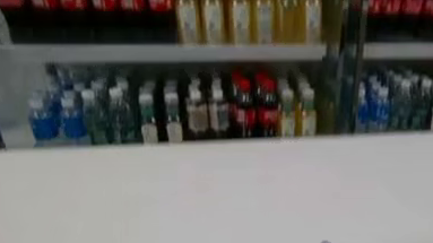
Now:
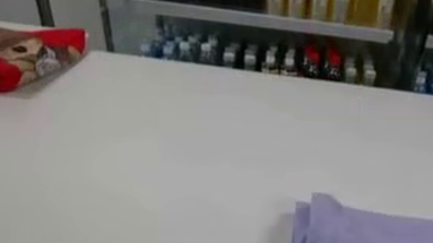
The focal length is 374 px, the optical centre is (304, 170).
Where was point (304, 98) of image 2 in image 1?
[284, 173]
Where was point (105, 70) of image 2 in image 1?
out of view
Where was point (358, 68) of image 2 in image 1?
[294, 89]
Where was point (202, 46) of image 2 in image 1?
[111, 92]
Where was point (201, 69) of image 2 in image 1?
[126, 153]
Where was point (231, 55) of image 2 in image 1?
[148, 98]
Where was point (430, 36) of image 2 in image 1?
[365, 46]
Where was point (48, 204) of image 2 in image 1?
out of view
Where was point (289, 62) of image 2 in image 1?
[218, 94]
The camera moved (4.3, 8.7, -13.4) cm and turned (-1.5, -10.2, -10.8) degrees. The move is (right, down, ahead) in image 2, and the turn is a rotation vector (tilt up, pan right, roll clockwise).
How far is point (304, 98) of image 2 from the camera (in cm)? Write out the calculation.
Match in image 1: (284, 173)
Lens distortion: small
Corrected for the turn = (284, 173) rotated by (1.5, 10.2, 10.8) degrees = (351, 166)
Disparity in y = 166 - 98 = 68 px
Pixels from centre = 166 - 170 = -4 px
Depth = (focal length * move down - pixels from centre * move ahead) / disparity = (374 * 8.7 - (-4) * (-13.4)) / 68 = (3253.8 - 53.6) / 68 = 3200.2 / 68 = 47.1 cm
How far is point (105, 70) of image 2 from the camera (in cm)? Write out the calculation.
Match in image 1: out of view, so can't triangulate
Depth by eye: about 47.2 cm
